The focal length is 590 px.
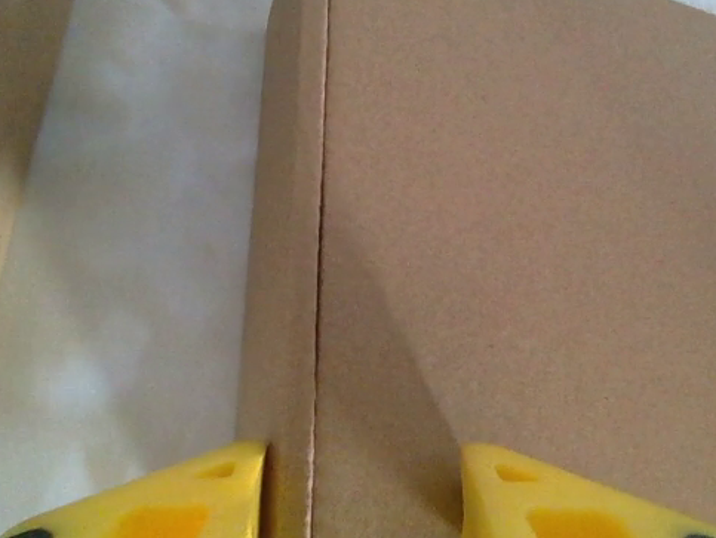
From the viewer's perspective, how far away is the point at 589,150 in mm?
125

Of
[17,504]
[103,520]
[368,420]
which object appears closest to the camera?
[103,520]

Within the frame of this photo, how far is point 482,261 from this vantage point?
0.107 meters

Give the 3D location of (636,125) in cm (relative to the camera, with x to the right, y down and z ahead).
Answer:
(6.4, -3.3, 13.3)

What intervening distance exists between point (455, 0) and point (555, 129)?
3.5cm

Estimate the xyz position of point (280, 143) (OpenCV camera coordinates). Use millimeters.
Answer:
(-15, -25, 116)

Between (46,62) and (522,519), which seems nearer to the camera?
(522,519)

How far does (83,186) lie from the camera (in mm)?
137

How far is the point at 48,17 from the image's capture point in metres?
0.130

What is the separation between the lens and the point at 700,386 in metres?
0.116

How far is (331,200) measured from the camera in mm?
101

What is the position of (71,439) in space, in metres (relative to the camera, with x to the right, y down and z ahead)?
(-0.060, 0.036, 0.122)

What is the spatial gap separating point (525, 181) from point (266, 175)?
5.6 cm

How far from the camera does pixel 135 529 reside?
0.235ft

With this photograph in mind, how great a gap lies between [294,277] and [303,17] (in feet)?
0.173

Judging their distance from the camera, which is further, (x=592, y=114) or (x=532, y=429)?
(x=592, y=114)

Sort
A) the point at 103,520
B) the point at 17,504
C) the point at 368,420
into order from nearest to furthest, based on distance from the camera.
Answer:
the point at 103,520 → the point at 368,420 → the point at 17,504

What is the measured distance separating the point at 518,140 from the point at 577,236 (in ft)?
0.075

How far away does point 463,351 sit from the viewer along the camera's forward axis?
100 millimetres

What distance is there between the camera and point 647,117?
13.5 cm

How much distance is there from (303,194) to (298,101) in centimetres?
1.9

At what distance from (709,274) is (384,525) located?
0.091m

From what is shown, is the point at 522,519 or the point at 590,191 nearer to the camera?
the point at 522,519
